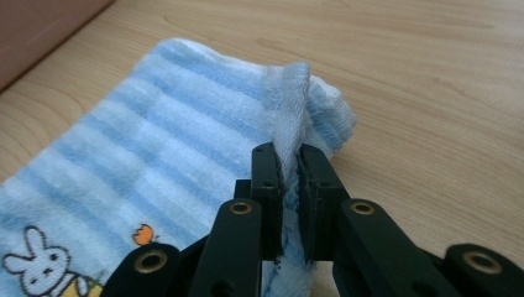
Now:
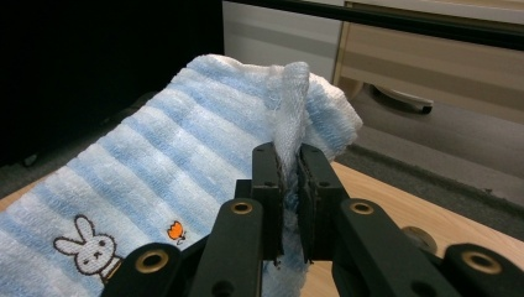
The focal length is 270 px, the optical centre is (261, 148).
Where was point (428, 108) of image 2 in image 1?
out of view
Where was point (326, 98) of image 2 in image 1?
moved
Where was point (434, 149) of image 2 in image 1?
out of view
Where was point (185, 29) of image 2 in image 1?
out of view
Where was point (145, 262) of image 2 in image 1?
on the gripper
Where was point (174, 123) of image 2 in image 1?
moved
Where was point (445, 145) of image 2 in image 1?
out of view
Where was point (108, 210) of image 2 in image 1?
moved
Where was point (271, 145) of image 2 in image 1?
moved
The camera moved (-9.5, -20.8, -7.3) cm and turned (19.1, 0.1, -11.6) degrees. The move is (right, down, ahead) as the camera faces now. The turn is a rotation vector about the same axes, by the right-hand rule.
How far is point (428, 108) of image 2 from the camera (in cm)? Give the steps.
Match in image 1: out of view, so can't triangulate
Depth by eye ≈ 165.8 cm
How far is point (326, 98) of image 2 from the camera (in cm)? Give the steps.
Match in image 1: it moved, so can't triangulate
Depth by eye ≈ 11.8 cm
